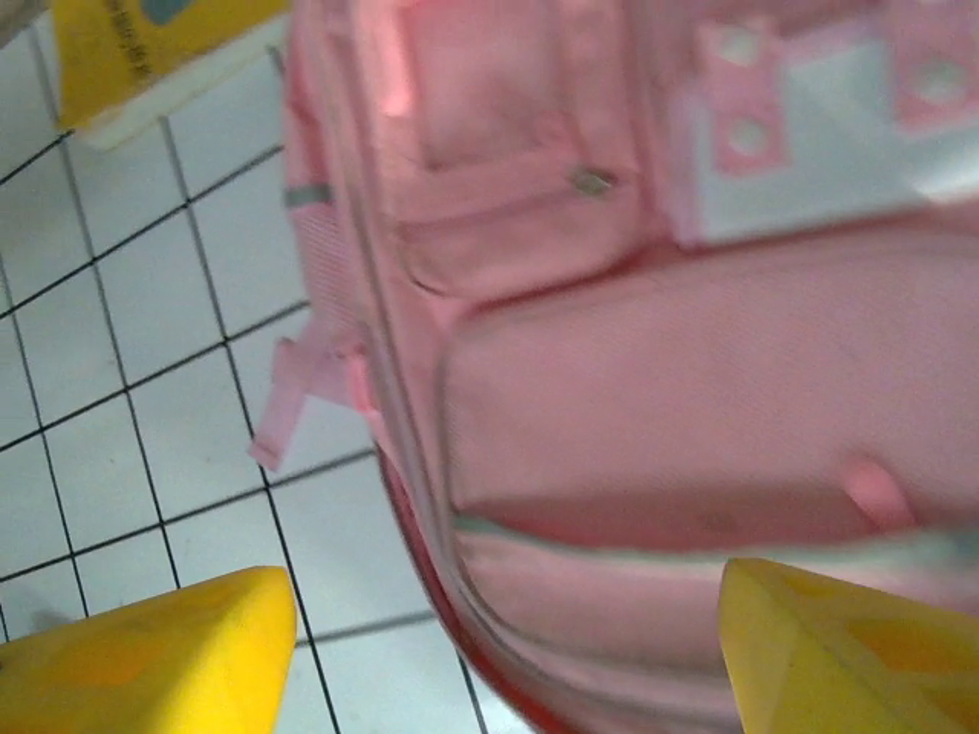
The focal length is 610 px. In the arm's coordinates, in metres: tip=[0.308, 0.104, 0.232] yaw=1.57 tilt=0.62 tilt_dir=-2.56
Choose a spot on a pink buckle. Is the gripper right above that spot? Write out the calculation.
Pink buckle: at (739, 54)
Spot straight below the gripper: (647, 474)
Error right in the picture ~ 0.041 m
Error up in the picture ~ 0.158 m
Picture right, in the arm's axes = (cos(yaw), sin(yaw)) = (cos(1.57), sin(1.57)) = (0.001, 1.000)
Picture up, in the arm's axes = (-sin(yaw), cos(yaw)) = (-1.000, 0.001)
Move = error right * picture right + error up * picture up = 0.041 * (0.001, 1.000) + 0.158 * (-1.000, 0.001) = (-0.158, 0.041) m
Goal = tip + move = (0.308, 0.104) + (-0.158, 0.041) = (0.150, 0.145) m
Length of the move = sqrt((-0.158)**2 + 0.041**2) = 0.163 m
Lined up (within 0.02 m)? 0.163 >= 0.02, so no
